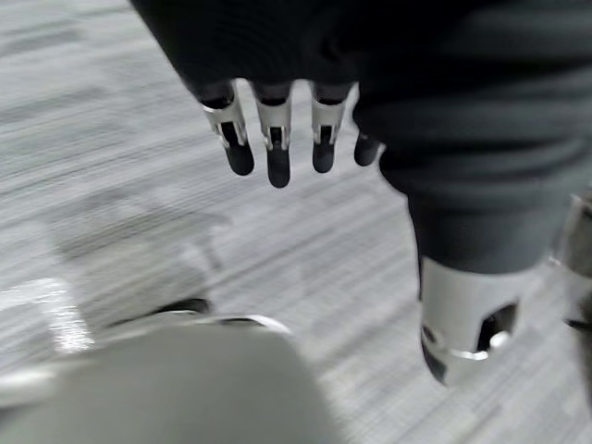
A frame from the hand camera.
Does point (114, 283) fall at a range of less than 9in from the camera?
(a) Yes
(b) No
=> b
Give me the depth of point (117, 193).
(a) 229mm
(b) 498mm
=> b
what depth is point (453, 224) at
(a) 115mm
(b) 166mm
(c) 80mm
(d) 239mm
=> c
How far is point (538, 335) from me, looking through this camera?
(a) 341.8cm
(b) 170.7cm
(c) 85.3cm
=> c
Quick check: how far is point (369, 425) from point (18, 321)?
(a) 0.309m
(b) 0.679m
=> b
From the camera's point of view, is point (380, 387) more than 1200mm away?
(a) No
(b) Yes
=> a
